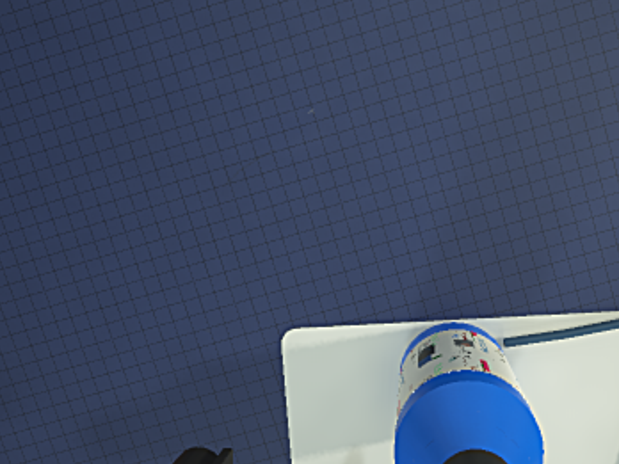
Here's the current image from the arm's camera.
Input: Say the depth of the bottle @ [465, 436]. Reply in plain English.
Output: Relative to the camera, the bottle @ [465, 436] sits at a depth of 20.0 cm.
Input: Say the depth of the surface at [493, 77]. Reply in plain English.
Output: Relative to the camera, the surface at [493, 77] sits at a depth of 28.5 cm.
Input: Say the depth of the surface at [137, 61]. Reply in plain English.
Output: Relative to the camera, the surface at [137, 61] sits at a depth of 32.0 cm.
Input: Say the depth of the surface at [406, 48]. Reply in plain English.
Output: Relative to the camera, the surface at [406, 48] sits at a depth of 29.2 cm.
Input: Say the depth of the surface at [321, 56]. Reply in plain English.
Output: Relative to the camera, the surface at [321, 56] sits at a depth of 30.1 cm.
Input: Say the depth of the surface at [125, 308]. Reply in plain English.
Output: Relative to the camera, the surface at [125, 308] sits at a depth of 33.7 cm.
